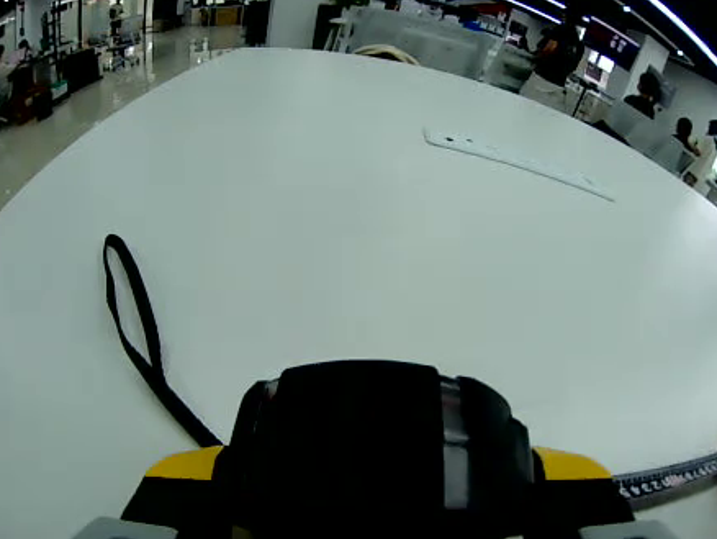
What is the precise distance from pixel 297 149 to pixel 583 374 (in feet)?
0.99

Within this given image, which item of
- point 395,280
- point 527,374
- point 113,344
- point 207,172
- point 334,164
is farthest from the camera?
point 334,164

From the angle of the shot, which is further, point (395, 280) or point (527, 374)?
point (395, 280)

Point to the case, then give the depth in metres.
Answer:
(369, 452), 0.063 metres

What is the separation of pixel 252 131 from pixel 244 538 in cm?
35.3

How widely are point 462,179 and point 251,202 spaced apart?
20.2 cm

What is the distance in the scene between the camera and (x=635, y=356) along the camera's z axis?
0.19 m

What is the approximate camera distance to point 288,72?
553 mm

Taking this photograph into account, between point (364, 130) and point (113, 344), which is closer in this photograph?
point (113, 344)

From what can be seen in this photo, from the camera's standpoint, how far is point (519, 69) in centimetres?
255.9

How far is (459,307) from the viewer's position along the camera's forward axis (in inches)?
7.81

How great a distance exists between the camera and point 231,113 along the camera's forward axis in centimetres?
37.3

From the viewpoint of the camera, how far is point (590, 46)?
7.223 ft

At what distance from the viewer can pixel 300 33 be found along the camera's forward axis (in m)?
3.96

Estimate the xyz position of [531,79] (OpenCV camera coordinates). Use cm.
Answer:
(134.0, -158.6, 223.5)

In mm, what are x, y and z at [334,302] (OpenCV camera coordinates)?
(-13, 18, 188)

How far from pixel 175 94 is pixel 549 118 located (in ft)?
2.58

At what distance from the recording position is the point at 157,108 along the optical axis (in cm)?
38.4
